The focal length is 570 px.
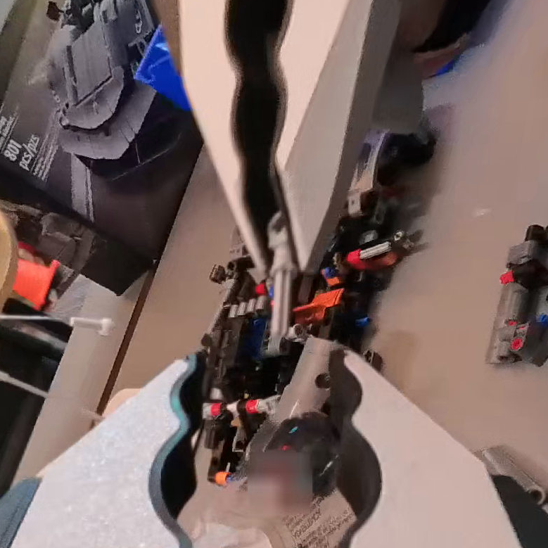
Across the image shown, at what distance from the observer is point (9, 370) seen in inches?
52.41

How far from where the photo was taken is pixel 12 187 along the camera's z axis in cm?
54.0

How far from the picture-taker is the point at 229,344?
30.0 centimetres

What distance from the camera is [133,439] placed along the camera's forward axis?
97 mm

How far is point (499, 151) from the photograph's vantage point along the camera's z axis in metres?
0.33

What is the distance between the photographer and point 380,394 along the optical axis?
11.3cm

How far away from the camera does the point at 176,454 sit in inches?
3.75

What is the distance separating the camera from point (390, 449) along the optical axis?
0.310 feet

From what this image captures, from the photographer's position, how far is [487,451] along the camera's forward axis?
21.9cm
